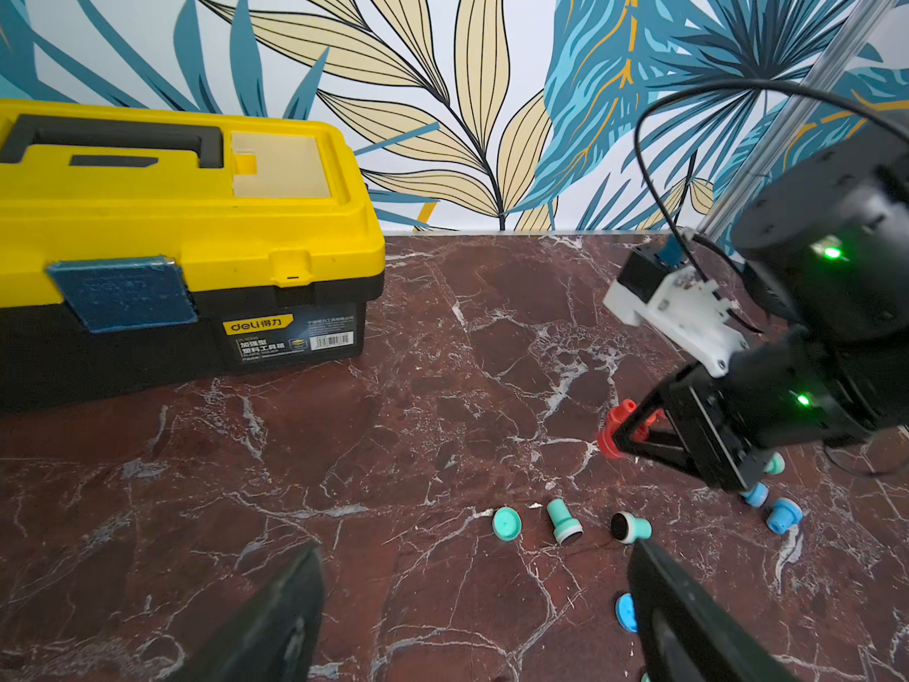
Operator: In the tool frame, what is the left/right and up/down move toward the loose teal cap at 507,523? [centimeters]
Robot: right: 2.8 centimeters / down: 22.0 centimeters
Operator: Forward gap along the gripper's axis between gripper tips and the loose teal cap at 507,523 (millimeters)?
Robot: 185 millimeters
